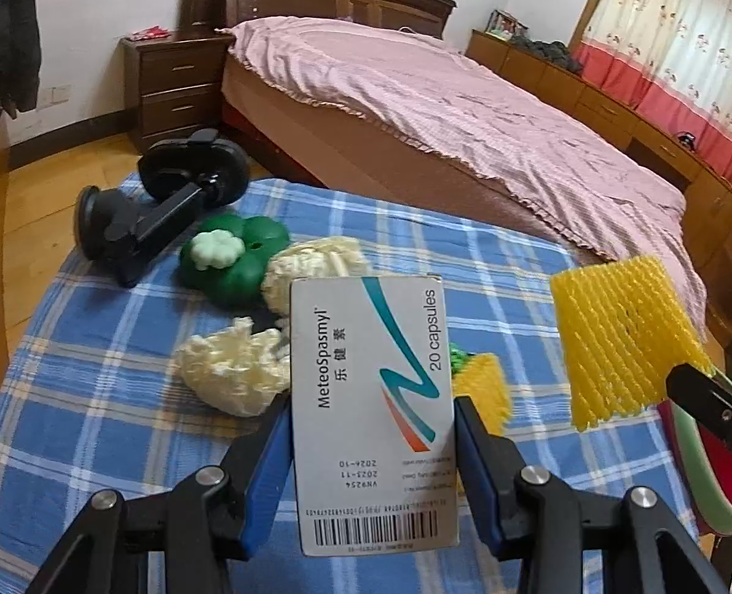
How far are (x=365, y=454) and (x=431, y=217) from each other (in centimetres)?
35.6

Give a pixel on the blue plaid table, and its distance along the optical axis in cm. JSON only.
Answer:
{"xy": [94, 368], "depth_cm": 19.9}

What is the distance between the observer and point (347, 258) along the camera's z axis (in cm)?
24.1

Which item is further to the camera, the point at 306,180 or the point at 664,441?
the point at 306,180

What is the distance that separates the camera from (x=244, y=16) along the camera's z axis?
1385mm

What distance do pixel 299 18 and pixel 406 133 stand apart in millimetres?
1258

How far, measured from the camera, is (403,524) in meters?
0.10

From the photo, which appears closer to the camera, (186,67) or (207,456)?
(207,456)

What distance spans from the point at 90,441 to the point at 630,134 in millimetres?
3294

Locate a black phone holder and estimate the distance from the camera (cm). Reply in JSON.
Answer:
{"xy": [161, 208], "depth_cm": 25.7}

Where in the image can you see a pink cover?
(475,110)

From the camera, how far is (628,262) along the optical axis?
158 millimetres

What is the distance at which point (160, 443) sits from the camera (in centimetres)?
18.3

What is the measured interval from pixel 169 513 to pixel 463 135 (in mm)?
1028

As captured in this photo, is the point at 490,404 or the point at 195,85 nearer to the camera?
the point at 490,404

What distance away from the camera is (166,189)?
307 mm

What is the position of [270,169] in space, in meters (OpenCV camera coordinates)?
(-0.387, -0.512, 1.430)

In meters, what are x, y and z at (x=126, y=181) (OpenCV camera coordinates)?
(-0.264, -0.129, 0.343)

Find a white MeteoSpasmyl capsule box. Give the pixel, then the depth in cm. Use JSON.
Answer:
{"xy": [373, 411], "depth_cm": 10.6}

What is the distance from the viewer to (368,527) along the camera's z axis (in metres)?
0.10

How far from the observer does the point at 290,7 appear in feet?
5.03

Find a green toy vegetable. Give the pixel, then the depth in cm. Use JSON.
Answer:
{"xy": [232, 260], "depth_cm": 25.0}
